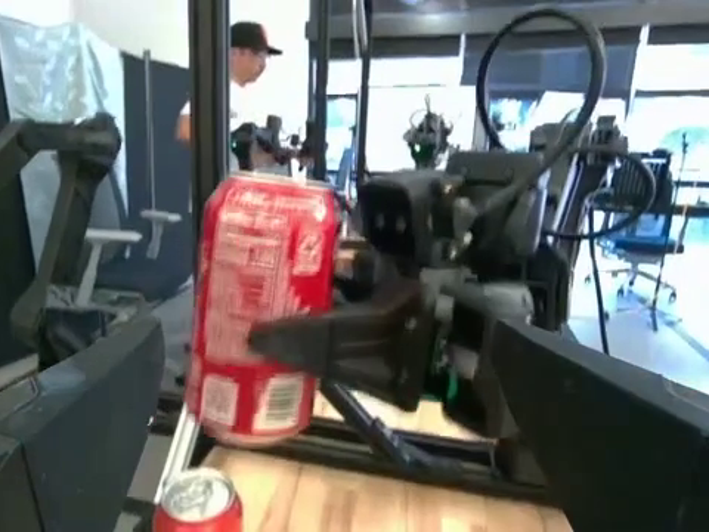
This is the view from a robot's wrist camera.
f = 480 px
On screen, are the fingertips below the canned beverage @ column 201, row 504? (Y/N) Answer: N.
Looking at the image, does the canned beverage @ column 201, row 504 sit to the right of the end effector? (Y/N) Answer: N.
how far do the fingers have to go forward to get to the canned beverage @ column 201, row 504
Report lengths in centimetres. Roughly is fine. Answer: Approx. 16 cm.
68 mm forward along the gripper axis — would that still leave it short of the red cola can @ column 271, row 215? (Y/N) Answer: Y.
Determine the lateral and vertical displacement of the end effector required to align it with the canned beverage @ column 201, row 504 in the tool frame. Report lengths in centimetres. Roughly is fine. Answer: Left by 8 cm, down by 23 cm.
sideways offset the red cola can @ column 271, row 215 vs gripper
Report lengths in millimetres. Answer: Left by 21 mm.
